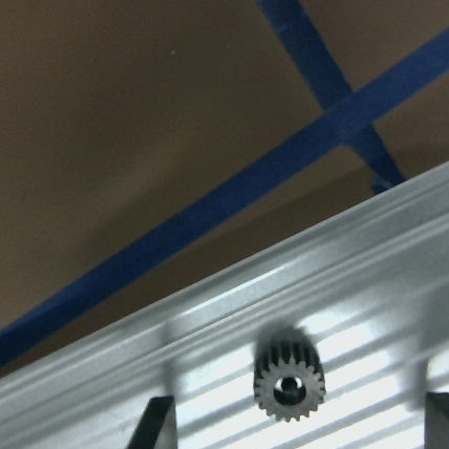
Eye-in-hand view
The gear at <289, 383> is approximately 2.0 centimetres in width.
